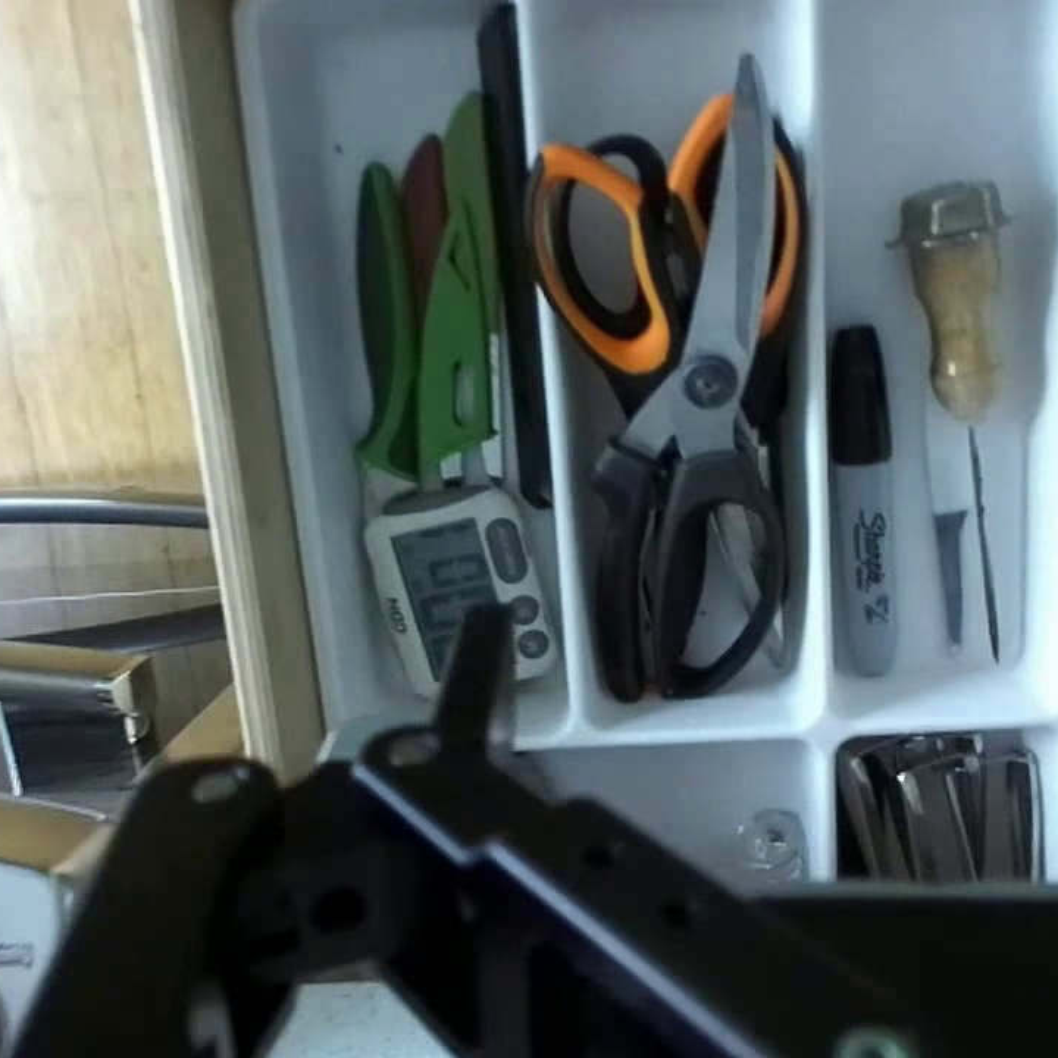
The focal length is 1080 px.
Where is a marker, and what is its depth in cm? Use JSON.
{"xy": [855, 384], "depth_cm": 40.1}
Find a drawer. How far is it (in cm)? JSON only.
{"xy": [998, 90], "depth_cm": 37.9}
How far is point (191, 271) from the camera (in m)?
0.336
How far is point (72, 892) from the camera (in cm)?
31.3
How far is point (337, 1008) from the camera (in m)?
0.333
